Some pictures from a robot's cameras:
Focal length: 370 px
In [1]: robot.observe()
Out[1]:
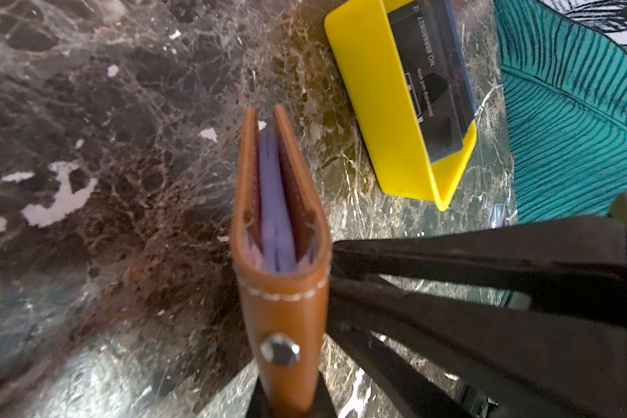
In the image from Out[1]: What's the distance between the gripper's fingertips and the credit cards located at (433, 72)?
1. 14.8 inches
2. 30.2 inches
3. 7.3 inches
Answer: 3
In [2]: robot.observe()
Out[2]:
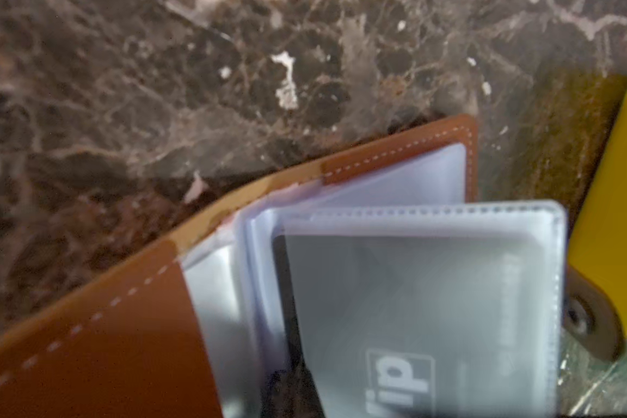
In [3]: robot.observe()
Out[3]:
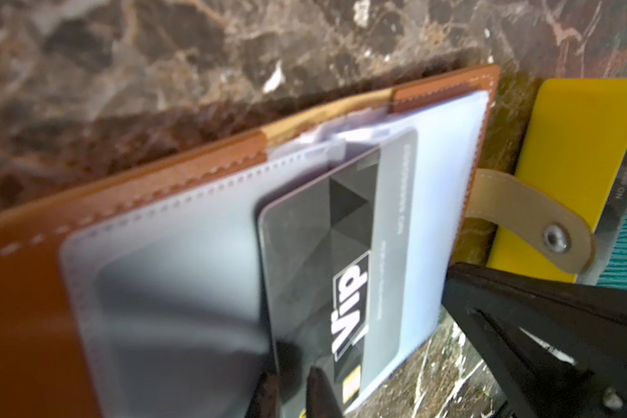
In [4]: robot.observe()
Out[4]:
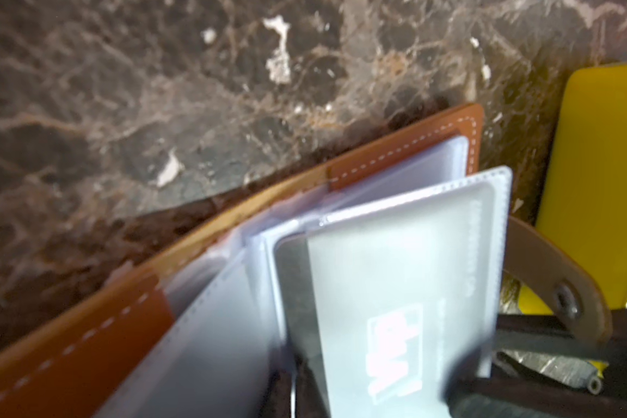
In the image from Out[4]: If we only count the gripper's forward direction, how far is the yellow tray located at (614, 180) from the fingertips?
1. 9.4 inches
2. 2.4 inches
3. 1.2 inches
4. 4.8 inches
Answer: 2
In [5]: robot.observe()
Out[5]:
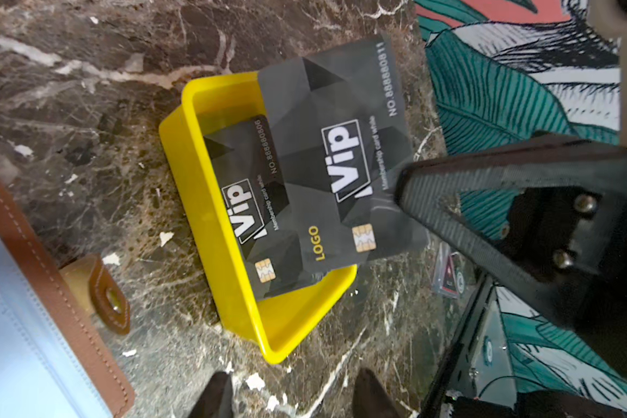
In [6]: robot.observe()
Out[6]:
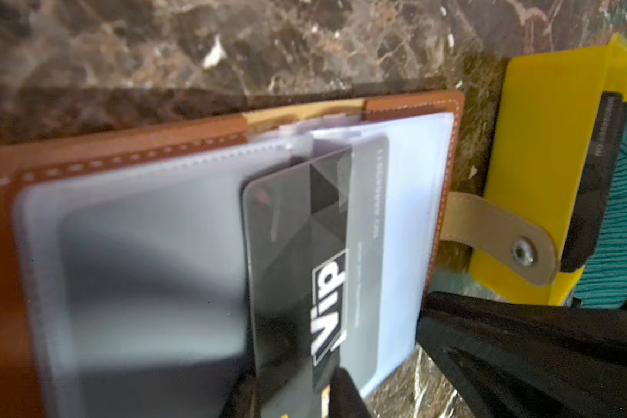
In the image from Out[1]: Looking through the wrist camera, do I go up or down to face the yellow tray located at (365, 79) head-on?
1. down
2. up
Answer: 2
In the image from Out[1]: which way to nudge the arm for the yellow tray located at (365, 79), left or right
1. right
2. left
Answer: 1
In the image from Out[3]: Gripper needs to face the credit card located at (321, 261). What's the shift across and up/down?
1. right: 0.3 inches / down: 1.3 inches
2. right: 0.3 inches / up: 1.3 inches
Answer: 2
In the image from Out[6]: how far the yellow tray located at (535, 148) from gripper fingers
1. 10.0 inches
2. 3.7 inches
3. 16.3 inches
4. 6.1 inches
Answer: 4
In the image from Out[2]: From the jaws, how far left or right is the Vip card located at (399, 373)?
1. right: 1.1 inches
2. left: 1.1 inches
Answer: 1
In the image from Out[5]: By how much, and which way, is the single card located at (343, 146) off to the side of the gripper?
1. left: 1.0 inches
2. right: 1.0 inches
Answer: 2
